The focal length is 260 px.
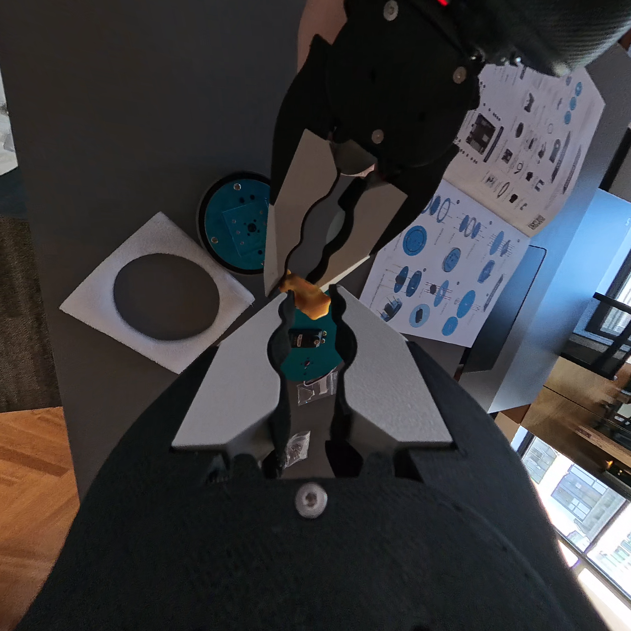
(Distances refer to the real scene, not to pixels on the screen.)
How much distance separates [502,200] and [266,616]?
0.482 metres

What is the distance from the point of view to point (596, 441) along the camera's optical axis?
2.619 meters

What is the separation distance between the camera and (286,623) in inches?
1.47

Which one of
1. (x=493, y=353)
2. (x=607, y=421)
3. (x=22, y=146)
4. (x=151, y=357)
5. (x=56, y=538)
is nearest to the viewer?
(x=22, y=146)

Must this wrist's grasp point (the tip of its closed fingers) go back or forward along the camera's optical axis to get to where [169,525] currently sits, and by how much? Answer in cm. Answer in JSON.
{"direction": "back", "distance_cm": 10.6}

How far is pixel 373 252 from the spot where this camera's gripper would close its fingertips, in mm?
49

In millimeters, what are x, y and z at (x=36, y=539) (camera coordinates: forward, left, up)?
(1571, 1653, -1331)

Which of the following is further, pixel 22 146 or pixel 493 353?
pixel 493 353

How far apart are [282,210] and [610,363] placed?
7.311 feet

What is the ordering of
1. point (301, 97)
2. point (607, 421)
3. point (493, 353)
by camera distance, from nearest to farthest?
point (301, 97) < point (493, 353) < point (607, 421)

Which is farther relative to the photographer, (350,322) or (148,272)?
(148,272)

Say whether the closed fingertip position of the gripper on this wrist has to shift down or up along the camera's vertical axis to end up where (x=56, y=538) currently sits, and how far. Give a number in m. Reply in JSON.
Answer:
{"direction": "down", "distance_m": 1.381}

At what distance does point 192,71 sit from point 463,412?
0.952 ft

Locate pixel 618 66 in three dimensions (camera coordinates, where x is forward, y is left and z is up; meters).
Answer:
(0.376, -0.429, 0.353)

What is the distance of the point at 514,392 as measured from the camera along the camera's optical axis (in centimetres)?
158.7

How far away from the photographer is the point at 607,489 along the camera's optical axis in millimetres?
2556

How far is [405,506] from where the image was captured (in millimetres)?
49

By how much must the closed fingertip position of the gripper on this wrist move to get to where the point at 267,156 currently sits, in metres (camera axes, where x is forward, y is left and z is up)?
(0.096, 0.043, 0.137)

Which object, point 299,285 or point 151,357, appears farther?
point 151,357

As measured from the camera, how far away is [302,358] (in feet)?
1.039

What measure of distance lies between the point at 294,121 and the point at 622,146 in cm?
358.7

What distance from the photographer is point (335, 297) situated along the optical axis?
125 millimetres

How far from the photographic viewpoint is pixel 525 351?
56.81 inches

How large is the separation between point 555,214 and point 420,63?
1.489ft

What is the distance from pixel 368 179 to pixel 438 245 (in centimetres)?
25.6

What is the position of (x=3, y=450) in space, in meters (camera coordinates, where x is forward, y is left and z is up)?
(1.312, 1.549, -0.667)

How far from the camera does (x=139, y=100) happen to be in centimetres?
20.2
